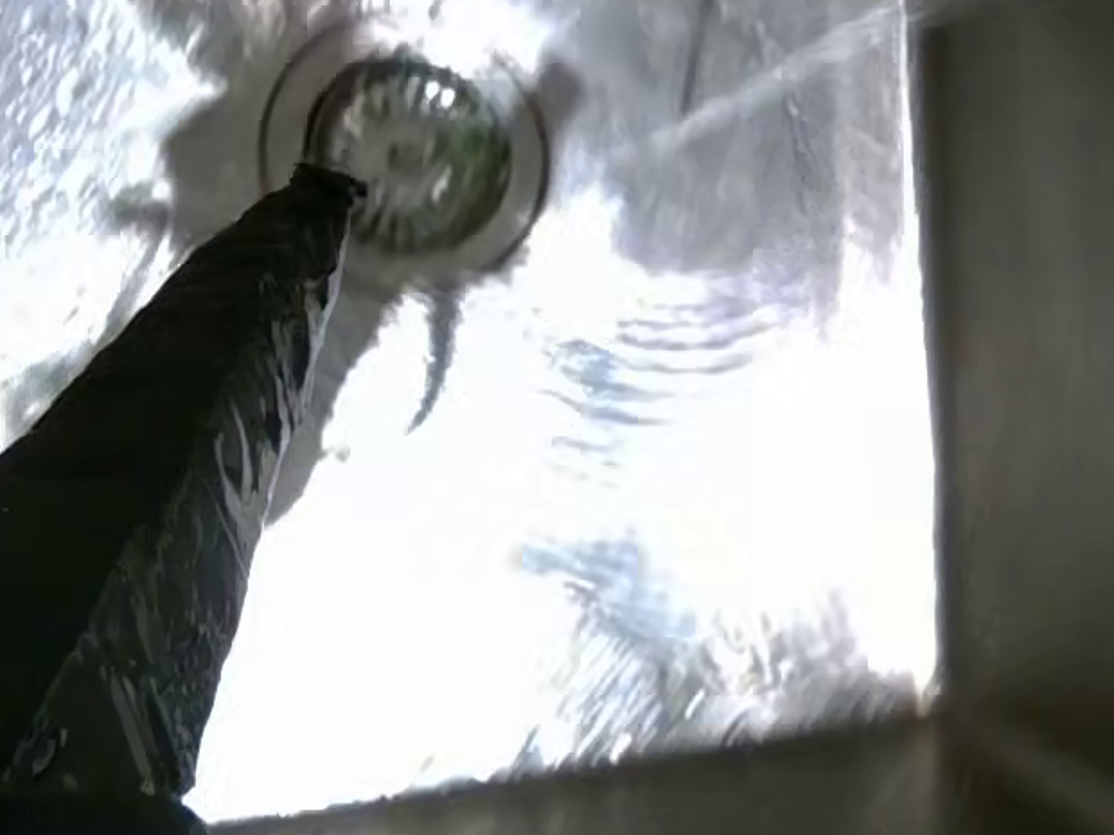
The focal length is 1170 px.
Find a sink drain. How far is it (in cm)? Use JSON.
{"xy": [401, 106], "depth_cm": 47.5}
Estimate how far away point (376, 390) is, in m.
0.48
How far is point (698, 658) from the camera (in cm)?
51.1
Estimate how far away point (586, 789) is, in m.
0.49
